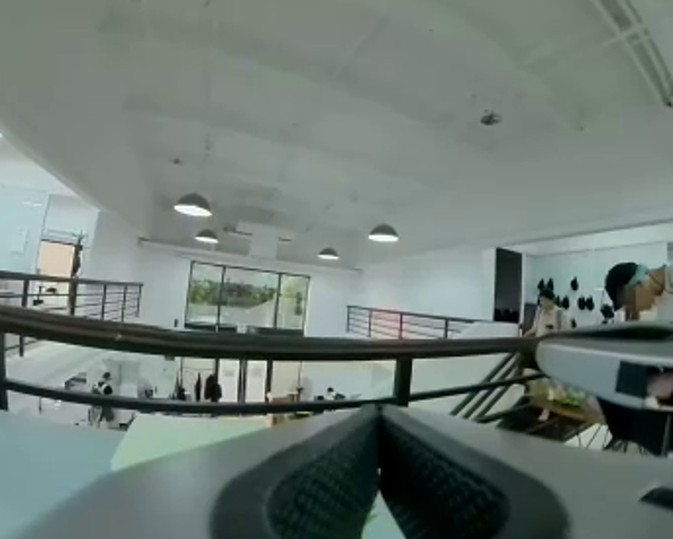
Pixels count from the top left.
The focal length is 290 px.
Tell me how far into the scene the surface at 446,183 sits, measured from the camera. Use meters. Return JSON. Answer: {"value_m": 5.10}
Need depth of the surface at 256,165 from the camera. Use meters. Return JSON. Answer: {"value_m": 5.25}
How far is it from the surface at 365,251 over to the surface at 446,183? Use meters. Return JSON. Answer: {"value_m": 3.08}
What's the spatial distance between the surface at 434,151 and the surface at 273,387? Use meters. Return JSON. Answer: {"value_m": 7.61}
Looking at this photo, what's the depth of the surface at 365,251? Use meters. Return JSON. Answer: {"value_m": 7.68}
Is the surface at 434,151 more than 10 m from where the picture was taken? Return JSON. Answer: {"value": false}
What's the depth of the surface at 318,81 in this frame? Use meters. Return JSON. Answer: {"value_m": 3.16}
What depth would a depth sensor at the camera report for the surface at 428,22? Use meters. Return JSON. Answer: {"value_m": 2.09}
